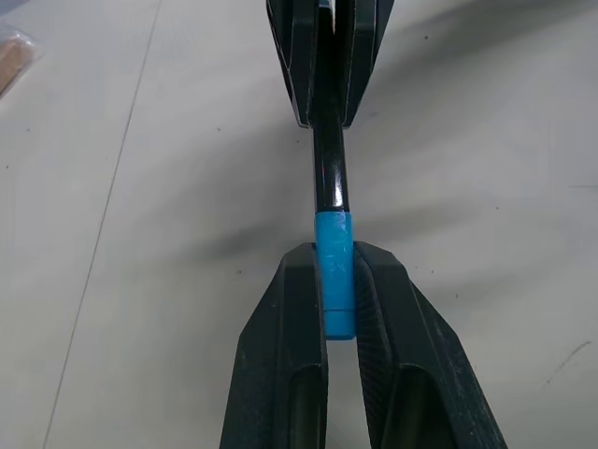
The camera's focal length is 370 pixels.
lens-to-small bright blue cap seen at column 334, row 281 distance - 91 mm
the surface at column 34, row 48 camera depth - 514 mm
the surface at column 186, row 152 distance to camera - 265 mm
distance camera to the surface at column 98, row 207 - 271 mm
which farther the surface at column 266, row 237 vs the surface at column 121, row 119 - The surface at column 121, row 119
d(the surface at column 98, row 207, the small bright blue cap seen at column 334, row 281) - 241 mm
